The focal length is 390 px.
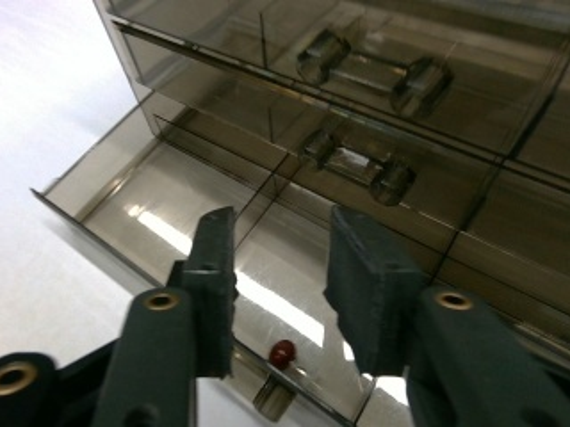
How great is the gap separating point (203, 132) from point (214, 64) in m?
0.05

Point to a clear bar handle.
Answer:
(357,166)

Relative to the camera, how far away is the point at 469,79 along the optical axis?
3.45 inches

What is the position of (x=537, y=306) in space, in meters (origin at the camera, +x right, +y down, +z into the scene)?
(0.086, 0.032, 0.141)

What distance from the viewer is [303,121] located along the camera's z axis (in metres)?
0.13

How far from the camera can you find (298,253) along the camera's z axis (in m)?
0.17

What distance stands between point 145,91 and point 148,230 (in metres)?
0.07

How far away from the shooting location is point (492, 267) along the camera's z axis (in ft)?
0.46

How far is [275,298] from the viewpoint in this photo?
0.15m

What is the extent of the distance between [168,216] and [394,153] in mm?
108

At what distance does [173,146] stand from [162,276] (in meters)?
0.07

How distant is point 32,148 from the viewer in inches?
8.27

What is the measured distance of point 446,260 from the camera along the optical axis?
147 mm

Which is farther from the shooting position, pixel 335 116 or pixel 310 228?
pixel 310 228

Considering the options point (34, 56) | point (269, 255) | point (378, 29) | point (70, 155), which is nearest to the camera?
point (378, 29)

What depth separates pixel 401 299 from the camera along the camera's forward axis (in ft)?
0.25

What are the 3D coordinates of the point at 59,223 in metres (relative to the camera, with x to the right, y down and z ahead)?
(-0.111, 0.005, 0.180)

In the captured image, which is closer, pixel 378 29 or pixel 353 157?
pixel 378 29
